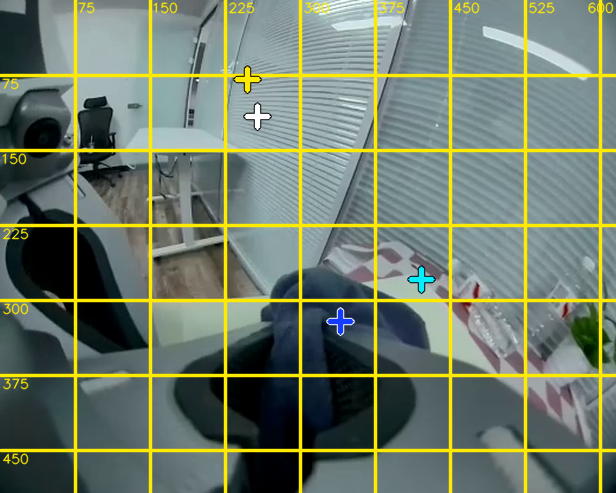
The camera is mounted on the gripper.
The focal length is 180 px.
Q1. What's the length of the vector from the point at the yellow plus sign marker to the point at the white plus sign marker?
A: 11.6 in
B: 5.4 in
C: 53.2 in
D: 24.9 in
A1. A

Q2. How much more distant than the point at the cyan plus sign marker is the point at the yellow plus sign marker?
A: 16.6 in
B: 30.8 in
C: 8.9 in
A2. A

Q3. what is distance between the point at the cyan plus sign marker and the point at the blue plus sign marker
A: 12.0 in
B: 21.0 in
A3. A

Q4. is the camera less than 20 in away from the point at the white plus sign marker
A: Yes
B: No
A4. B

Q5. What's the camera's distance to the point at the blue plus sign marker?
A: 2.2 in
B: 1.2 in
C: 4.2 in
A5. C

